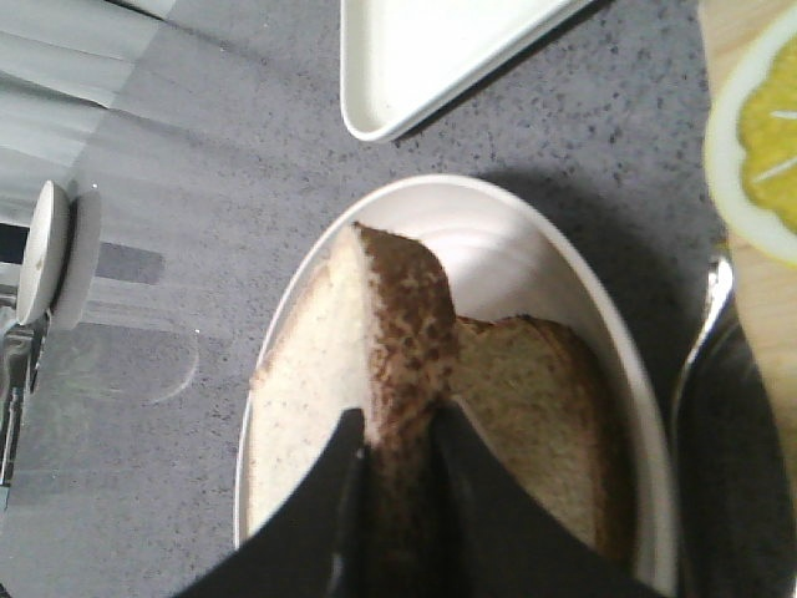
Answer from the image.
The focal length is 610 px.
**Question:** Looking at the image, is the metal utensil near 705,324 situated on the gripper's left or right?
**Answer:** I'm going with right.

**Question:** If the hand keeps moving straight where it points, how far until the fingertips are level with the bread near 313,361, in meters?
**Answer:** 0.034 m forward.

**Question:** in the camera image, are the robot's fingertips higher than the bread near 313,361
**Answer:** Nope.

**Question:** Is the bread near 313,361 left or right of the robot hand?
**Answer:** Left for the bread near 313,361.

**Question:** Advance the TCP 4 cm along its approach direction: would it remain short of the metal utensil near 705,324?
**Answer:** Nope

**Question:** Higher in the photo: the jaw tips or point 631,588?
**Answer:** The jaw tips are higher in the photo.

